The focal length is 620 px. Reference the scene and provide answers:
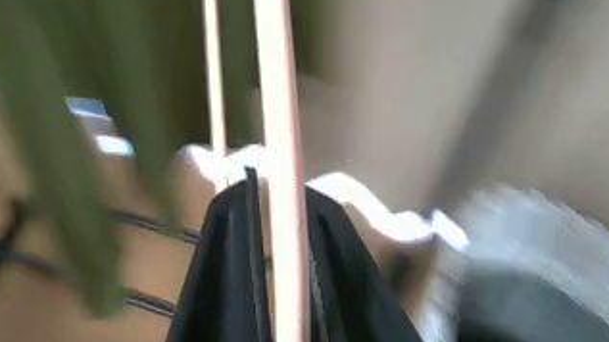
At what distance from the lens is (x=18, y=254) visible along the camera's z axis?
110.8cm

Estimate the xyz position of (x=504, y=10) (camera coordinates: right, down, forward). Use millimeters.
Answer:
(253, -205, 867)

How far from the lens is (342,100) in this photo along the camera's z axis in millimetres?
1088

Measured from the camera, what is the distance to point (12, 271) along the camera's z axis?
1105 mm

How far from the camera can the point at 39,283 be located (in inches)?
43.31

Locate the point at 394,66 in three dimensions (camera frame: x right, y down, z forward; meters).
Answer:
(0.131, -0.156, 0.989)

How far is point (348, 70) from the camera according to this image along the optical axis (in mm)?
1020

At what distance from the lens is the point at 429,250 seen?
1220 mm

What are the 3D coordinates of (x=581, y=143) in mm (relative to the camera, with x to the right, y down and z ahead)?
(424, -40, 1039)

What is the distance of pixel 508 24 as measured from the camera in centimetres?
88.3

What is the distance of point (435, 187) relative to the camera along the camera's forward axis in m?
1.213

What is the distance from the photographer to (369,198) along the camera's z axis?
1263 mm

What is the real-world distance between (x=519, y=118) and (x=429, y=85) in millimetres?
147
